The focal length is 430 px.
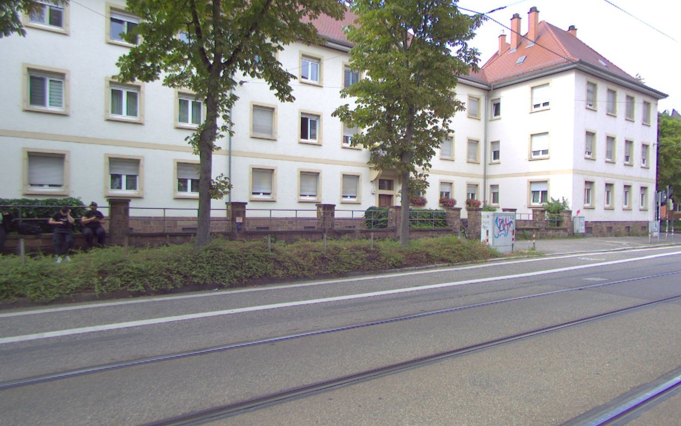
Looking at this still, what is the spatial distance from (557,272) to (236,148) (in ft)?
48.1

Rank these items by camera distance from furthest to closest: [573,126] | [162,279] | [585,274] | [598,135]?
[598,135] > [573,126] > [585,274] > [162,279]

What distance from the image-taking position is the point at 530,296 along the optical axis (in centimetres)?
784

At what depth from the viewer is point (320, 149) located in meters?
23.2

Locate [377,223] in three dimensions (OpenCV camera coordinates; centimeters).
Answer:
(179, 49, 2081)

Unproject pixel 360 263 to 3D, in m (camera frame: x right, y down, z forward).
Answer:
(0.52, 1.23, 11.02)

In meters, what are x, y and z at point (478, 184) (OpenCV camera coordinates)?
(9.90, -1.98, 31.16)

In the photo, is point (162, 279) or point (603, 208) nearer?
point (162, 279)

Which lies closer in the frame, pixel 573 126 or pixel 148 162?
pixel 148 162

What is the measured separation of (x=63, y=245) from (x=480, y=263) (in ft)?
37.4

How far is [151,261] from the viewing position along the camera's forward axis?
8.35 m

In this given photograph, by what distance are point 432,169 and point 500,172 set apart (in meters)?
5.55

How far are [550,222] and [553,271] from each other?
16.2 meters

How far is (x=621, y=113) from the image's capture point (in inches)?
1224

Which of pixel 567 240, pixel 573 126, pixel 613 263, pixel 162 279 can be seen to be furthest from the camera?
pixel 573 126

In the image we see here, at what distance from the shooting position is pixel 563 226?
2644 centimetres

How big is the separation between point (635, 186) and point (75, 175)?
3628cm

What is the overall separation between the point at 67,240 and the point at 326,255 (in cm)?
684

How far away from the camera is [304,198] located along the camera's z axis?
2259cm

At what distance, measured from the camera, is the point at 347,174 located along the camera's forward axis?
2441 cm

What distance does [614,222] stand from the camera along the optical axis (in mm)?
30200

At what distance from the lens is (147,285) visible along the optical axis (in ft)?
25.7

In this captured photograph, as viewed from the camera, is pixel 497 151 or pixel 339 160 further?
pixel 497 151
